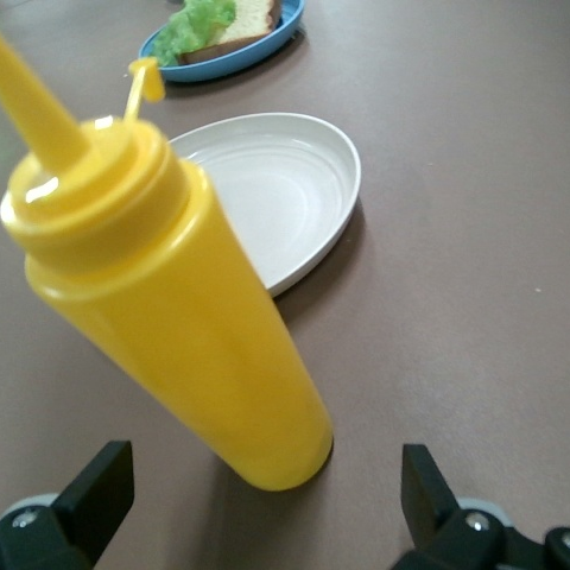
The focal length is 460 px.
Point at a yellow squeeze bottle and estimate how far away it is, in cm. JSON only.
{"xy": [121, 228], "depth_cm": 9.0}
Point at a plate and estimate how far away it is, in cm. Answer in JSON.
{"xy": [282, 169], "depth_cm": 33.3}
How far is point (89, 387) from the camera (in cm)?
25.5
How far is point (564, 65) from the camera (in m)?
0.344
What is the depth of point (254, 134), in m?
0.358
